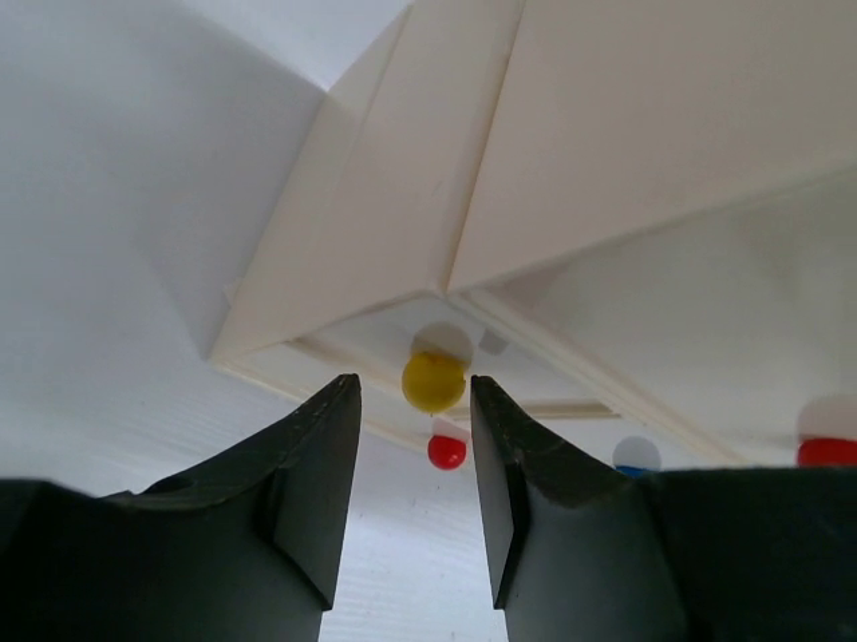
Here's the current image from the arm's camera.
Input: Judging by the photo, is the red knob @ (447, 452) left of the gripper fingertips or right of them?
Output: right
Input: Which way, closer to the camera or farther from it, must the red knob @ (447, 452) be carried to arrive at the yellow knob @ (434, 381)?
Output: closer
